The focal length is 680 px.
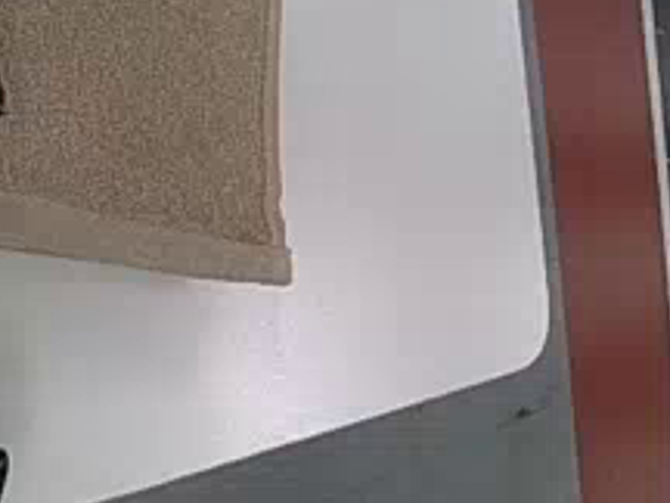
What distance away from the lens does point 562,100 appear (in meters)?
2.264

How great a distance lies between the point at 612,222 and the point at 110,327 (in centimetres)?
245.0

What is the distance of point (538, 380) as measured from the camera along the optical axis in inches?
79.95

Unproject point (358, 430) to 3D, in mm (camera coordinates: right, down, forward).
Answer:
(48, 395, 1485)

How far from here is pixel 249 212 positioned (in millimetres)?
289

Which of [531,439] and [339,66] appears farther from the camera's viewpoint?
[531,439]

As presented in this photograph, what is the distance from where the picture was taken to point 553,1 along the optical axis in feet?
7.440

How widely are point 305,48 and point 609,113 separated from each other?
95.13 inches

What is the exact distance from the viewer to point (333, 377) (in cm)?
33.1

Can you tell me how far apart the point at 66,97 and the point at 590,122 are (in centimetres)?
239.6

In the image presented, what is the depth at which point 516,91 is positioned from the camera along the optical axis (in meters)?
0.460

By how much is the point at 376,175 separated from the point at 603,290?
7.217ft

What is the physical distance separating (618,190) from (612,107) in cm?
30.1

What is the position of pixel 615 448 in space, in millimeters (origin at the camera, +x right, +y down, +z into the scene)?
(946, 672, 2352)

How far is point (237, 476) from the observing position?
1.244 meters

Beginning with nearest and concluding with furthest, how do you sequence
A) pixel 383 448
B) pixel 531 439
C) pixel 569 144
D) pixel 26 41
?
pixel 26 41 → pixel 383 448 → pixel 531 439 → pixel 569 144

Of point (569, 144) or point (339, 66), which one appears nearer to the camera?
point (339, 66)

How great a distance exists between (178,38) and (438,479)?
5.153 ft

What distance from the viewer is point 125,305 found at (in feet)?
0.851

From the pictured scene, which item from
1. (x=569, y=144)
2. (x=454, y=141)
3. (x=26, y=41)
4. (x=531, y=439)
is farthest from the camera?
(x=569, y=144)

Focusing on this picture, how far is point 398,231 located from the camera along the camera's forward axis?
37.3cm

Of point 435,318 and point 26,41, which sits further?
point 435,318

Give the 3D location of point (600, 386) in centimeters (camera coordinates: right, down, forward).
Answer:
(87.4, 45.1, 231.0)
